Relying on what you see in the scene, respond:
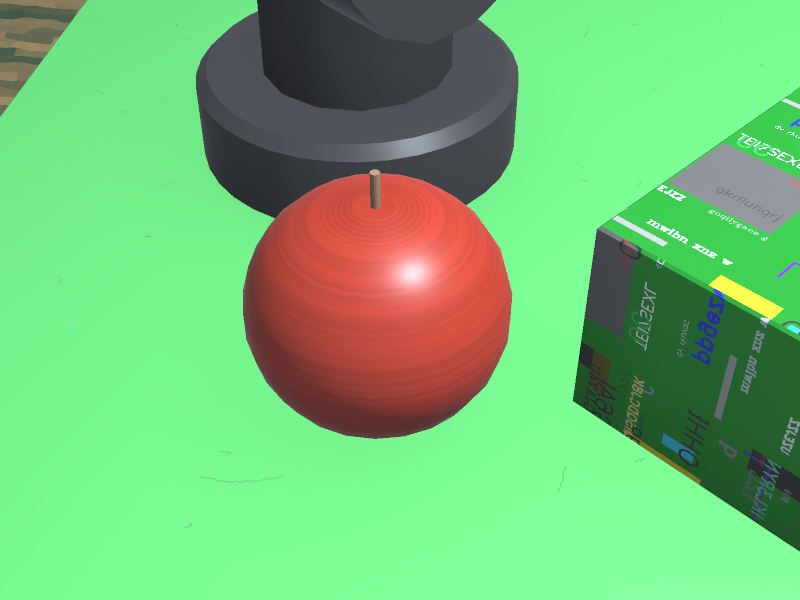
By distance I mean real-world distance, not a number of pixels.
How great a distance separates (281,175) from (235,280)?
1.44 inches

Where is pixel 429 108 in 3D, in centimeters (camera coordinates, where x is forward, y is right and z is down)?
(37.3, 1.0, -6.2)

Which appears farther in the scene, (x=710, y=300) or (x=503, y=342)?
(x=503, y=342)

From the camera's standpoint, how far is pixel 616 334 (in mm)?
295

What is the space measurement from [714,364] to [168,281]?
0.173 meters

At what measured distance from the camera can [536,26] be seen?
48.5 centimetres

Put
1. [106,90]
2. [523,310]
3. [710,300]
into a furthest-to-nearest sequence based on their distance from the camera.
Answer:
1. [106,90]
2. [523,310]
3. [710,300]

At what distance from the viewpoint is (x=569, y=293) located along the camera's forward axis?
0.358 meters

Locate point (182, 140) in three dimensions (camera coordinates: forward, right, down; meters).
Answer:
(0.422, -0.080, -0.058)

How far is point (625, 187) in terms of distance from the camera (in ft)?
1.311

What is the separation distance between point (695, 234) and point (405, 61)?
126 millimetres

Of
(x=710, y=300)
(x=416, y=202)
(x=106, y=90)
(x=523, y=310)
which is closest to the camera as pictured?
(x=710, y=300)

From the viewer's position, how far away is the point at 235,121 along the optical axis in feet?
1.213

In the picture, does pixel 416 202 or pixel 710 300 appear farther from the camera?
pixel 416 202

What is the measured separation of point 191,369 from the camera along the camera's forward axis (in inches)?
13.13

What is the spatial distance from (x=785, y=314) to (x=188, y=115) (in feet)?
0.831

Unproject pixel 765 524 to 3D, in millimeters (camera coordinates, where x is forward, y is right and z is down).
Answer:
(289, 92, 56)

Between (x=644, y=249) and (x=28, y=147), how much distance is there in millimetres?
245

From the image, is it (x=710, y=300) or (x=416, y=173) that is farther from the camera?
(x=416, y=173)

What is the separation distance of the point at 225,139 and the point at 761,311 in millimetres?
189

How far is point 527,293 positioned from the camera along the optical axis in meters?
0.358

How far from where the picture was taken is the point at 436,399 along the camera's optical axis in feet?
0.929

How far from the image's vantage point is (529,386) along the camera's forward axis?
32.8 centimetres
